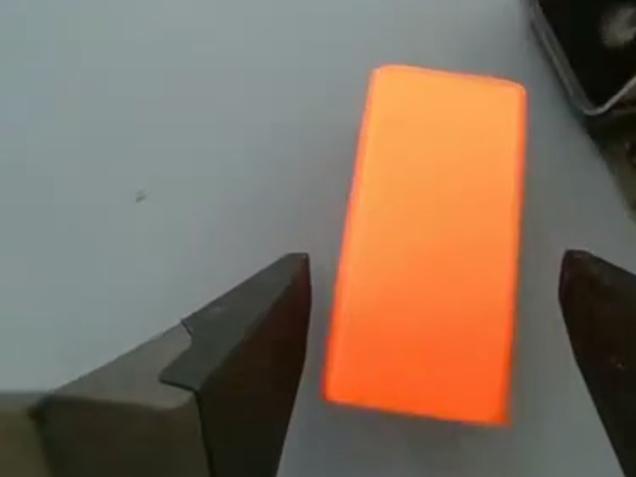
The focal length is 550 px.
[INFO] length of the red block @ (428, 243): 0.061 metres
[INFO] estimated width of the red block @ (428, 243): 0.031 metres
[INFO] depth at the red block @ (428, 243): 0.095 metres
